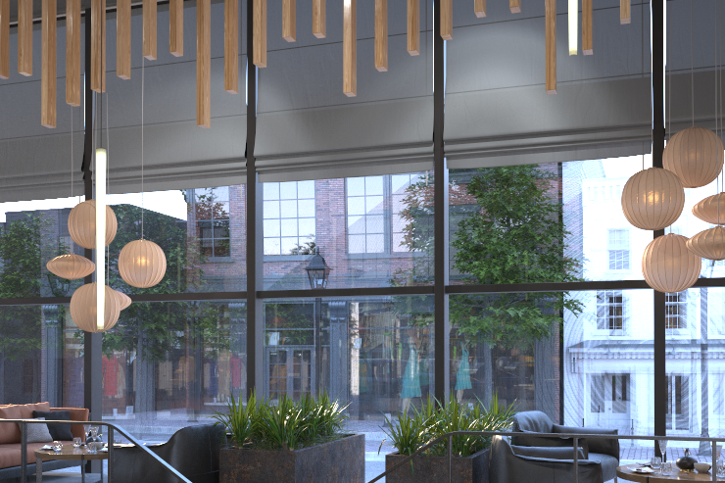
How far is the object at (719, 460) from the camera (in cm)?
649.4
